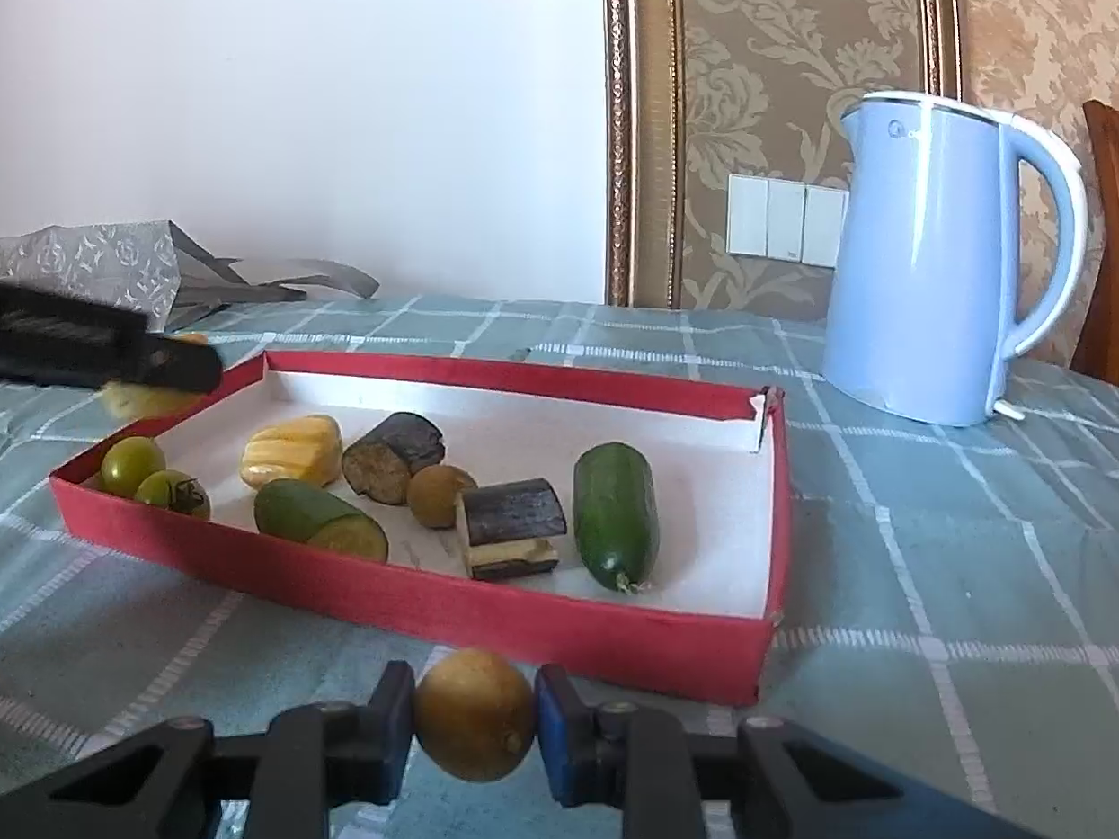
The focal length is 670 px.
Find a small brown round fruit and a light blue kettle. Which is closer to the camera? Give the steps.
Small brown round fruit: at (473, 701), depth ≈ 12.4 cm
Light blue kettle: at (922, 333), depth ≈ 37.1 cm
Compare the depths: 12.4 < 37.1
Answer: small brown round fruit
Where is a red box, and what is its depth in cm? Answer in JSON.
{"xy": [702, 657], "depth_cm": 18.3}
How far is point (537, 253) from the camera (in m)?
0.79
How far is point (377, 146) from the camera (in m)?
0.76
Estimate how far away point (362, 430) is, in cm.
37.3
